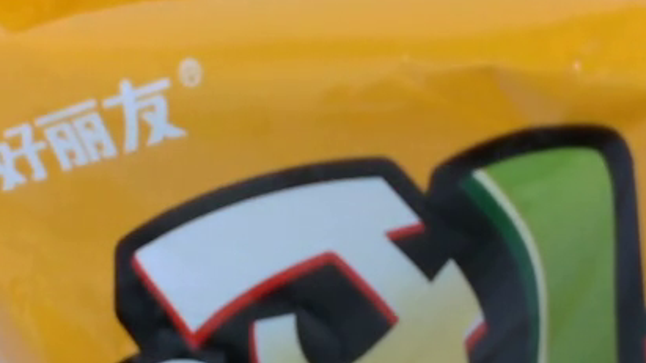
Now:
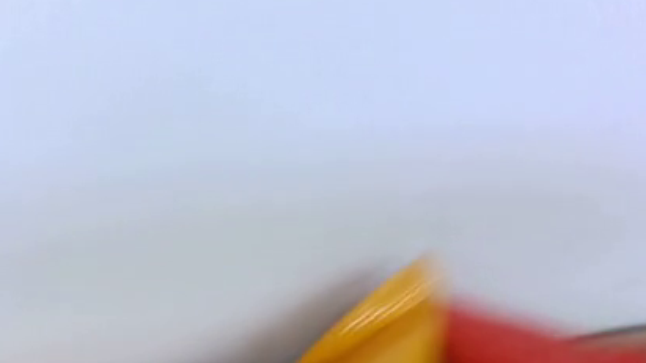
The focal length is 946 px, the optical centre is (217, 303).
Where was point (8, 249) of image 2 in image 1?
out of view
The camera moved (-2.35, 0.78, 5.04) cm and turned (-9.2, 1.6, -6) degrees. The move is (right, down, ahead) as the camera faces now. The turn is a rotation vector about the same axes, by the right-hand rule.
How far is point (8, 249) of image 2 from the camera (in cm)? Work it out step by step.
Same point in image 1: out of view, so can't triangulate
Depth by eye ≈ 28.5 cm
